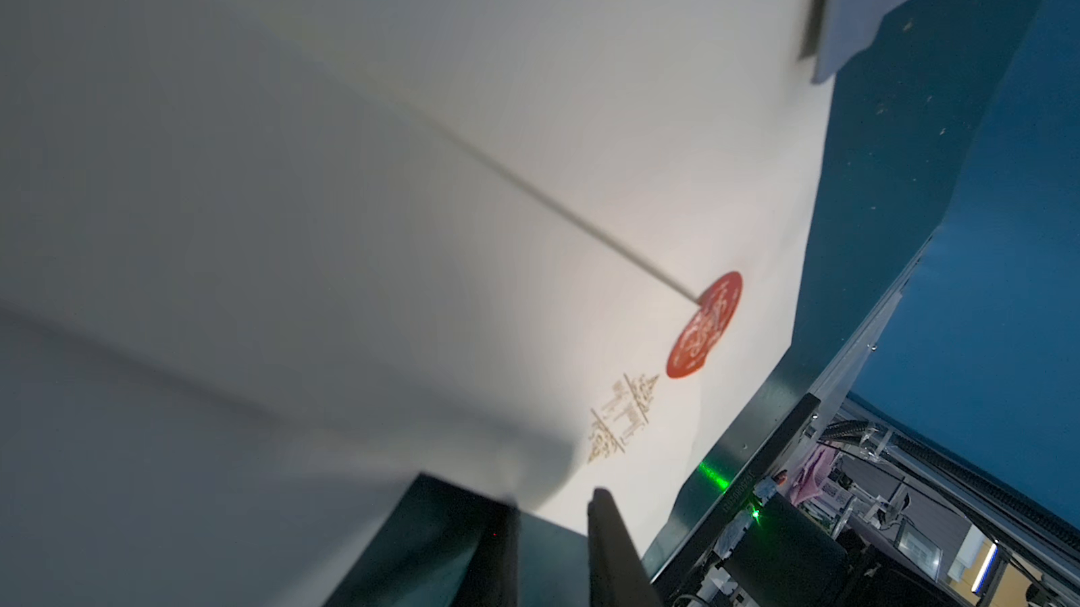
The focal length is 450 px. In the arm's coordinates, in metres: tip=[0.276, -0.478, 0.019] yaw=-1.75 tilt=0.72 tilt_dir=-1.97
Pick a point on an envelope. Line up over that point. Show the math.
Envelope: at (615, 152)
Where the gripper would land: (541, 482)
Error right in the picture ~ 0.013 m
Error up in the picture ~ 0.069 m
Picture right, in the arm's axes = (cos(yaw), sin(yaw)) = (cos(-1.75), sin(-1.75)) = (-0.178, -0.984)
Picture up, in the arm's axes = (-sin(yaw), cos(yaw)) = (0.984, -0.178)
Move = error right * picture right + error up * picture up = 0.013 * (-0.178, -0.984) + 0.069 * (0.984, -0.178) = (0.066, -0.025) m
New position = tip + move = (0.276, -0.478) + (0.066, -0.025) = (0.342, -0.503) m
Distance to move = sqrt(0.066**2 + (-0.025)**2) = 0.071 m
Already lined up (within 0.02 m)? 0.071 >= 0.02, so no
